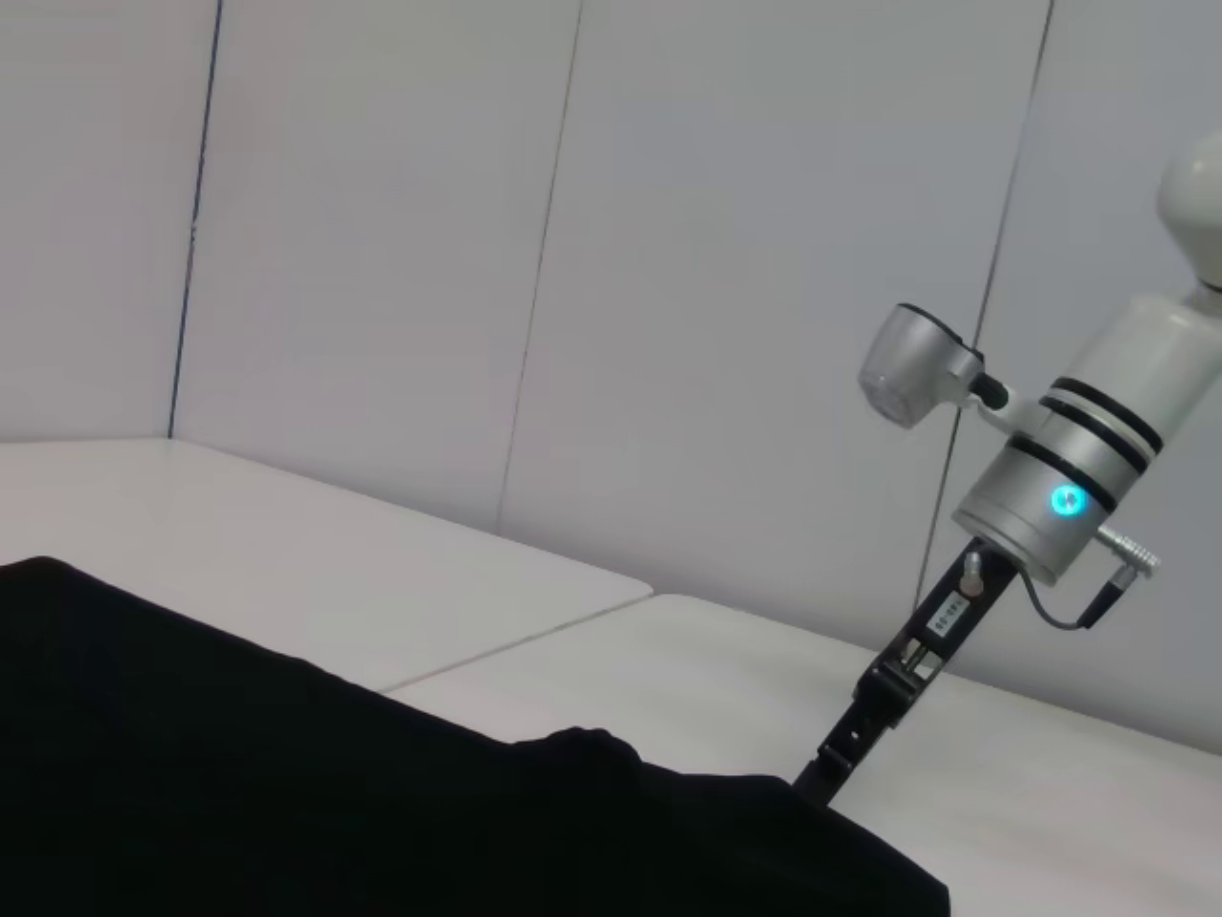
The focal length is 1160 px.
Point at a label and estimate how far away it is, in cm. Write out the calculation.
Pixel: (944, 619)
Edge pixels: (934, 632), (962, 596)
Size in the image = √((962 − 934)² + (632 − 596)²) = 46 px
Real size ≈ 2.0 cm
Depth = focal length × real size ÷ size in the image = 1160 × 2.0 ÷ 46 = 50.4 cm
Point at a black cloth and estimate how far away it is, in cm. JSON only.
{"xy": [188, 772], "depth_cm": 49.1}
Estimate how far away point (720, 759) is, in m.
0.610
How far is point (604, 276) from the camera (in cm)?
94.8
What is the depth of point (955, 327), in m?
0.824
